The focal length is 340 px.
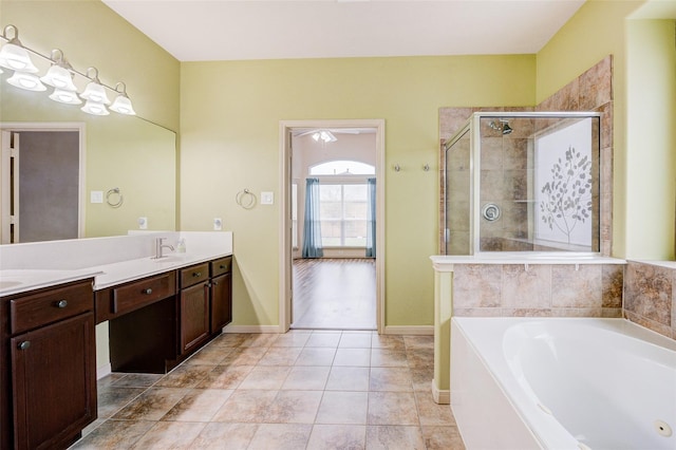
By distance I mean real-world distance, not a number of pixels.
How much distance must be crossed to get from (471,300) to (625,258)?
3.06 ft

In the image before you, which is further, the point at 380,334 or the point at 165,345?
the point at 380,334

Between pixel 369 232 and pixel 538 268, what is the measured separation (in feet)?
22.1

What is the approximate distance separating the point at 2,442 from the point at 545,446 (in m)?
1.95

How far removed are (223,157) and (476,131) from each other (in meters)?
2.32

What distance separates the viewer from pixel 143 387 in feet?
7.42

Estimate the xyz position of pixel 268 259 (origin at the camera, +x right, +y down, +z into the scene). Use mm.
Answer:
(-682, 338, 3334)

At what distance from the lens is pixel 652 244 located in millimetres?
1969

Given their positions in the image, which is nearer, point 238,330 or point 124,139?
point 124,139

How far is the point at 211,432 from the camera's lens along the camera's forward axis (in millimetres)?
1789

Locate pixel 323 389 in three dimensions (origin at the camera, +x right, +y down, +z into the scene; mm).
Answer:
(-94, 1081, 2227)

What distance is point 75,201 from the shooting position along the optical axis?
2.17m

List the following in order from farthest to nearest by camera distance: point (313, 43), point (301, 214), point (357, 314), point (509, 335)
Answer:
point (301, 214), point (357, 314), point (313, 43), point (509, 335)

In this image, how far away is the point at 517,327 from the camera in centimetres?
182

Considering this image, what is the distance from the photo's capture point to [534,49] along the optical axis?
305cm

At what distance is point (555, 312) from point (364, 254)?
6845 mm

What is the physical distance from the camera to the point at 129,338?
8.07 feet

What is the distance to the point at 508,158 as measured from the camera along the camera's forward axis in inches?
104

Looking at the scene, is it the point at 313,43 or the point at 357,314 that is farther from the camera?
the point at 357,314

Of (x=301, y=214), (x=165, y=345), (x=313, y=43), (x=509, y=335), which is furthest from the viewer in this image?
(x=301, y=214)

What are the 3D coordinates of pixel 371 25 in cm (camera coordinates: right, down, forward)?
(27, -159, 270)

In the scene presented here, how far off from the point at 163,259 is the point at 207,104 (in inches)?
62.6

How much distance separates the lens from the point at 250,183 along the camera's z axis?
3332 millimetres
